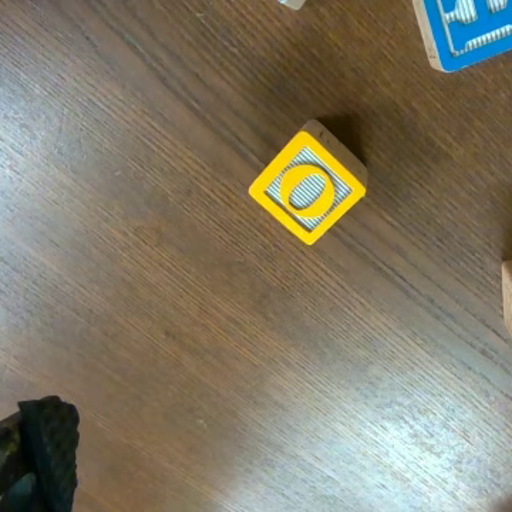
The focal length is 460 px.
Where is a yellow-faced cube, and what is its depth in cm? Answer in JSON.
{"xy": [307, 187], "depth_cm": 15.9}
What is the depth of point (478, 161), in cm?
17.7
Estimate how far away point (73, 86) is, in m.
0.187
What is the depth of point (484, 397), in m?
0.220
